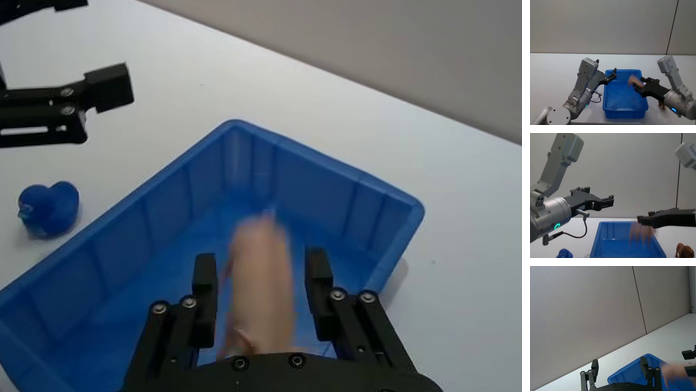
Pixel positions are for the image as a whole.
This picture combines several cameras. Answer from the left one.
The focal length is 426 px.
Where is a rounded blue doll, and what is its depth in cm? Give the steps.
Position in the image: (49, 209)
Opposite edges: (46, 186), (53, 237)
Size in pixels = √((53 − 46)² + (237 − 186)²) = 51 px
Real size ≈ 4.5 cm
Distance = focal length × real size / size in pixels = 426 × 4.5 / 51 = 37.6 cm
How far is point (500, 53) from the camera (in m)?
0.45
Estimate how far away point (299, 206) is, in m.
0.37
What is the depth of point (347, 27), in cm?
54.7
